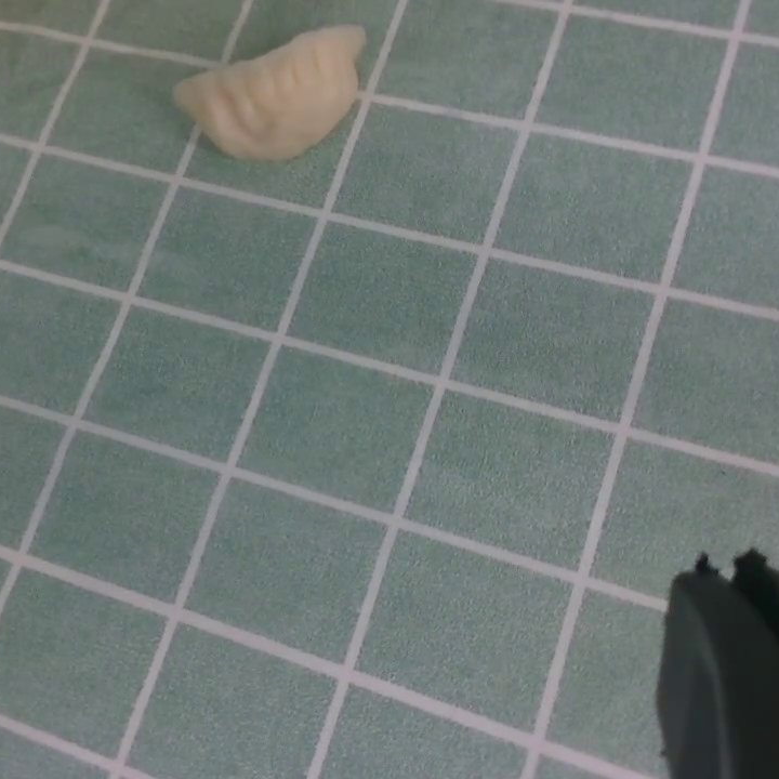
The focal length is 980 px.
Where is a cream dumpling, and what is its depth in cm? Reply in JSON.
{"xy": [275, 92], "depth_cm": 27.8}
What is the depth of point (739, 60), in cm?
27.9
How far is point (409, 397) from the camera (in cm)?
26.8
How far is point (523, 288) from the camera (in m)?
0.271
